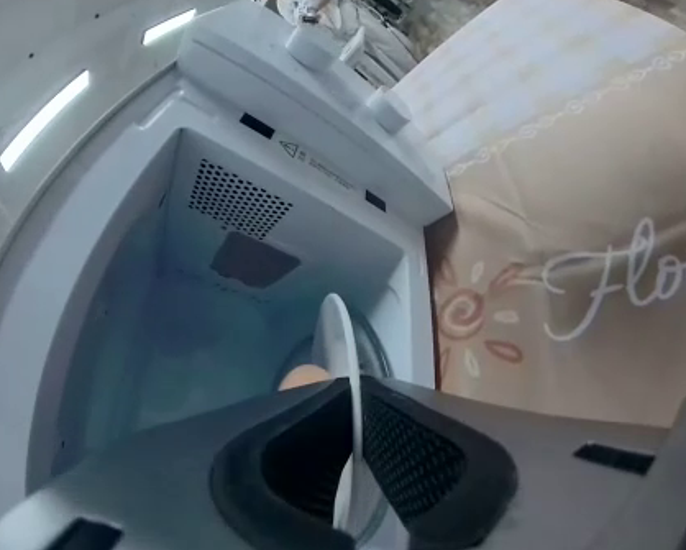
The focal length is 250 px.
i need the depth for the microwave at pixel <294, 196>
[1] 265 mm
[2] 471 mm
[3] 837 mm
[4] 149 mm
[4]

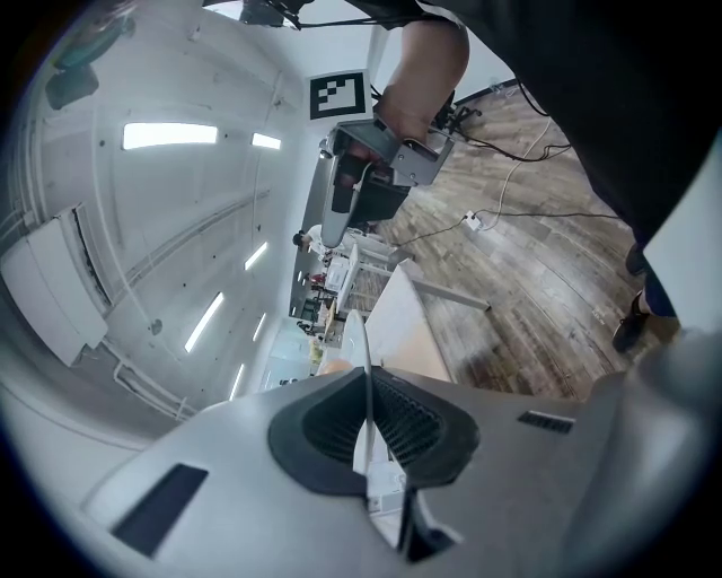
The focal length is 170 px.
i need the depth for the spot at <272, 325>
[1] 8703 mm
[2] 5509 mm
[2]

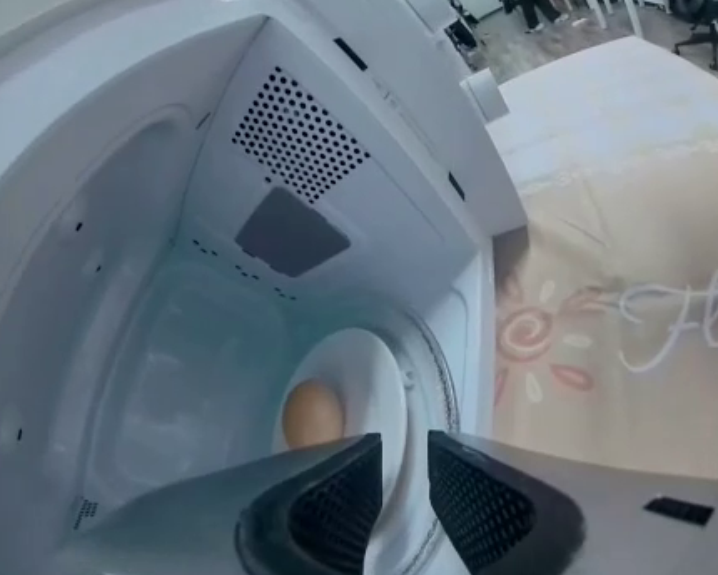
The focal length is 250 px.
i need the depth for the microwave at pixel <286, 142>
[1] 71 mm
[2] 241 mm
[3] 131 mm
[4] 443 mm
[3]

